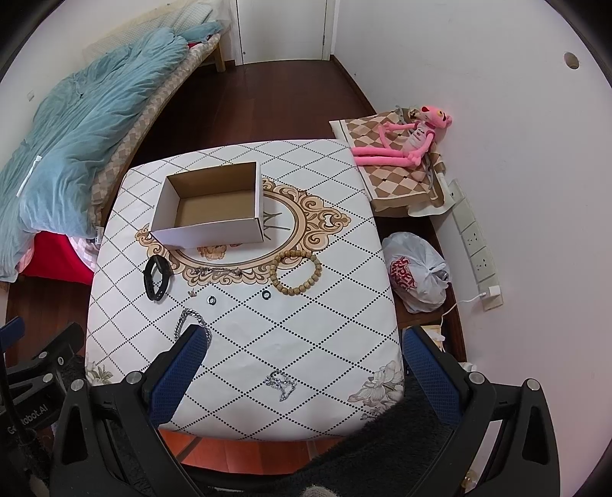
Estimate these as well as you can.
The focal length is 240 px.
depth reading for the point at <244, 173> - 16 inches
depth of the plastic bag at pixel <417, 273> - 26 inches
distance from camera to the pink plush toy at pixel <405, 141> - 30 inches
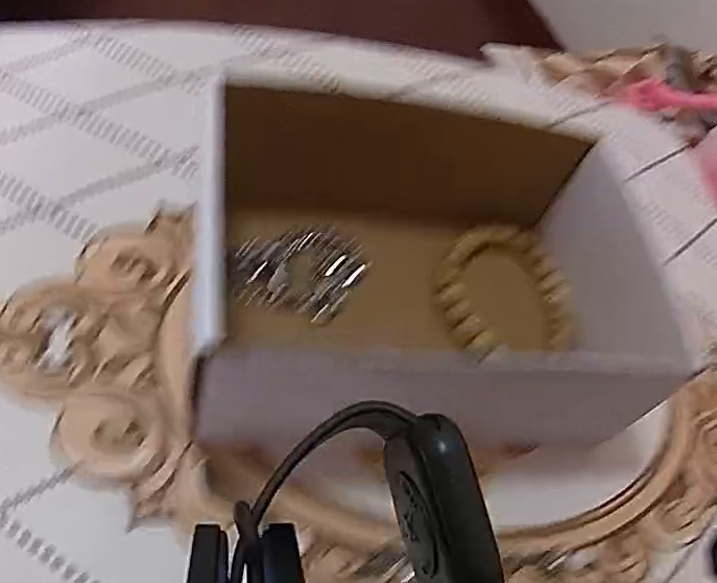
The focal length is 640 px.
depth reading for the black watch at pixel <443, 512> - 4 inches
depth of the point at <623, 123> - 17 inches
distance from camera to the point at <76, 31> - 13 inches
